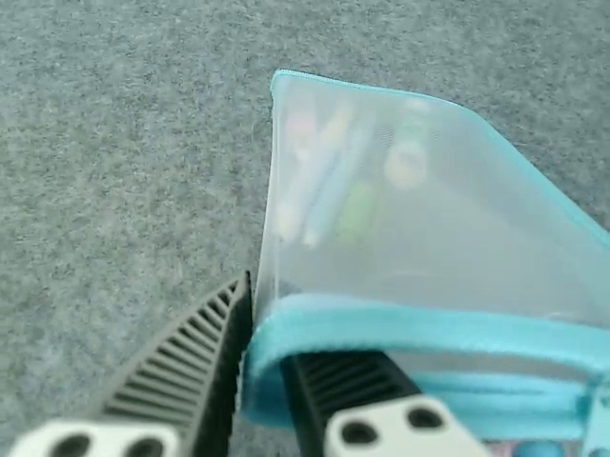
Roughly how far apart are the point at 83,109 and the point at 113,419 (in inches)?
8.75

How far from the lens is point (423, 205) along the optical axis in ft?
0.727

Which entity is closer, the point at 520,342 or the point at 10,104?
the point at 520,342

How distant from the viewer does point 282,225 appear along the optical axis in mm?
212

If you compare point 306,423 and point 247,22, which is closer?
point 306,423

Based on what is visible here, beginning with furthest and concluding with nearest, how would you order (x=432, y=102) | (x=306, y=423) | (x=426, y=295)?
1. (x=432, y=102)
2. (x=426, y=295)
3. (x=306, y=423)

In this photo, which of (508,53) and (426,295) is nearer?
(426,295)

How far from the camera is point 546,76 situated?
0.889 ft

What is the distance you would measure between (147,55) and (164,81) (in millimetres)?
24

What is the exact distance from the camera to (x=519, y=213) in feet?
0.738

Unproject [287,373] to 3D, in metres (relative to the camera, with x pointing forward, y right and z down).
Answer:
(0.096, -0.004, 0.032)

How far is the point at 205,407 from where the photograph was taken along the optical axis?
3.18 inches

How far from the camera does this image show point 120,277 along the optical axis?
0.212m

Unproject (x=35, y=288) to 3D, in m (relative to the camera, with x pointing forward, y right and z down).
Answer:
(0.207, -0.130, 0.027)

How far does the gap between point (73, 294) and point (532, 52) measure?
30.5cm

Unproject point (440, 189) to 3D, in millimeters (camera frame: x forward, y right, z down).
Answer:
(228, 72, -23)

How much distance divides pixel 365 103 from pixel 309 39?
60 millimetres

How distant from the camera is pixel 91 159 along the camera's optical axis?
0.235 metres

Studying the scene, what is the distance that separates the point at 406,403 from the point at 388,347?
17 millimetres

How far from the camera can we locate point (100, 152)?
23.7 cm

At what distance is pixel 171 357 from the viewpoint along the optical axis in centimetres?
9.2

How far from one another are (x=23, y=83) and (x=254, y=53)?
137 mm

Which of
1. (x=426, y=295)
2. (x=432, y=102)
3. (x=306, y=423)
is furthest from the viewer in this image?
(x=432, y=102)
